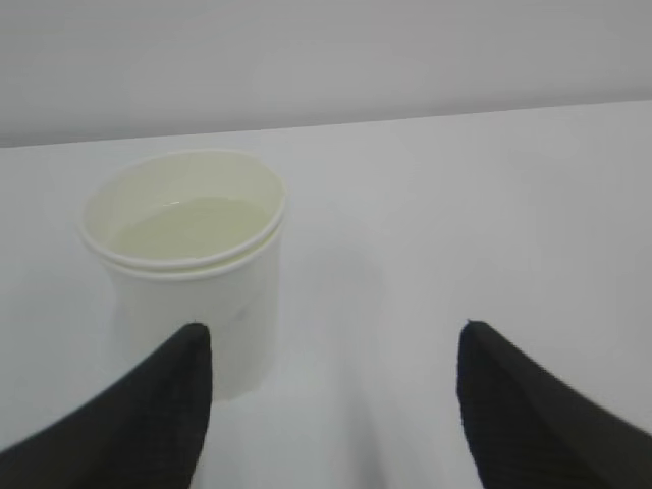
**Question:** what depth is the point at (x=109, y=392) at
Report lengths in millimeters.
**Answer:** 87 millimeters

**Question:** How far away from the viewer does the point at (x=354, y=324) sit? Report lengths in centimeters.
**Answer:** 25 centimeters

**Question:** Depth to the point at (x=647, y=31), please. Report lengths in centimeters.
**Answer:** 44 centimeters

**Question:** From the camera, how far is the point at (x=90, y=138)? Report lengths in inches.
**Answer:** 17 inches

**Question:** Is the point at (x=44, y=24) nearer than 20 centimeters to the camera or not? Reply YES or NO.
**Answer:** NO

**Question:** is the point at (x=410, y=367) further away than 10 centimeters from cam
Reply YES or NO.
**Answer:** YES

